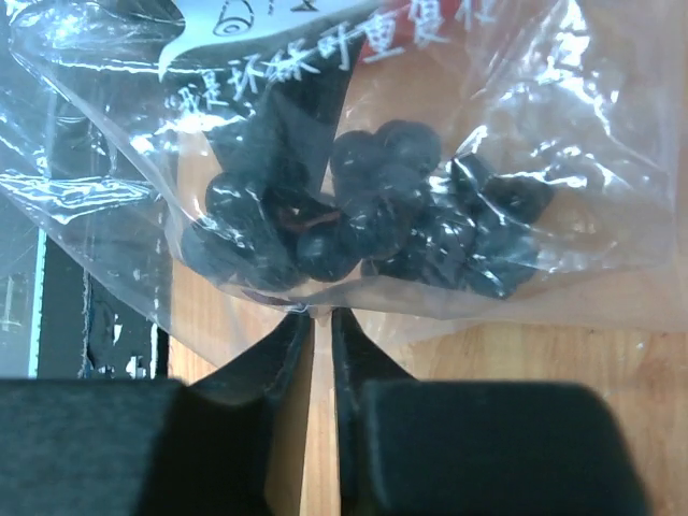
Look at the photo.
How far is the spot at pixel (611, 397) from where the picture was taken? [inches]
6.9 in
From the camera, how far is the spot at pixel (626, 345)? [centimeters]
17.6 cm
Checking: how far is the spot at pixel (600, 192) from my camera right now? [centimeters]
18.0 cm
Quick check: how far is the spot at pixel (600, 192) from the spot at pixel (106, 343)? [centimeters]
31.4 cm
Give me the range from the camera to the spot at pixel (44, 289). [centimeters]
32.2 cm
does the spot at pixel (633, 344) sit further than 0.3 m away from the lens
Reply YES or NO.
NO
